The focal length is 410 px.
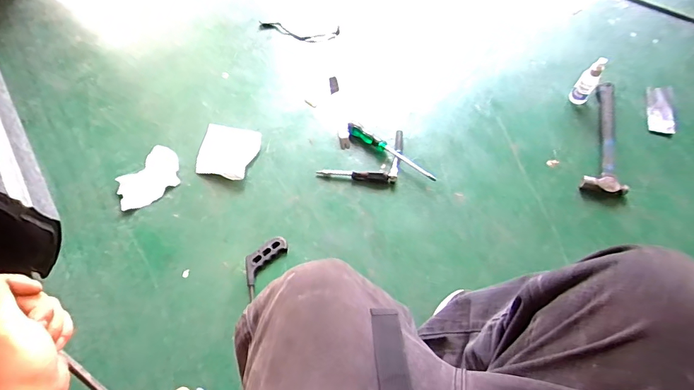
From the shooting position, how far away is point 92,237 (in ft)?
3.134

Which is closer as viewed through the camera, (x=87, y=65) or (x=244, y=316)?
(x=244, y=316)

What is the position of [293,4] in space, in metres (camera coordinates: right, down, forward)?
(-0.163, -0.582, 1.242)

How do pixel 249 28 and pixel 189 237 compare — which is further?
pixel 249 28

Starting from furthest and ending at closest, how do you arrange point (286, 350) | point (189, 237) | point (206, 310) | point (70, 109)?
point (70, 109) > point (189, 237) > point (206, 310) > point (286, 350)

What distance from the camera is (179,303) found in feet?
2.850

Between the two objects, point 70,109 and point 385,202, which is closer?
point 385,202

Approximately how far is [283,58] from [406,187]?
522 millimetres

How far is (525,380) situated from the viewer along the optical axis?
39.4 centimetres

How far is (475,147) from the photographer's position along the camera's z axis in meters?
1.015

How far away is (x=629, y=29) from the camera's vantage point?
1167mm

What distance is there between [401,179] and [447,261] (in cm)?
22.4

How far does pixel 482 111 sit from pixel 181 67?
836mm

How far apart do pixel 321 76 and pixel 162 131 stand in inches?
17.45

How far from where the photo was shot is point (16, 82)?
1157 mm

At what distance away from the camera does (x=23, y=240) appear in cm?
50.8

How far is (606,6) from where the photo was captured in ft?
4.008

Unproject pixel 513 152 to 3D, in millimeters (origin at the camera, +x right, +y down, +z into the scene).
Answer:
(397, -102, 969)

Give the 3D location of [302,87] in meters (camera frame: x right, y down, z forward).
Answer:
(-0.121, -0.296, 1.116)

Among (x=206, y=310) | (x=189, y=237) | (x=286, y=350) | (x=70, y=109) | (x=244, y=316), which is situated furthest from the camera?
(x=70, y=109)

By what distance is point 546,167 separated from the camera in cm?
97.9

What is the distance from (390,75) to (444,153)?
292 mm

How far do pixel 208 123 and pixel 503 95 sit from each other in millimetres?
789
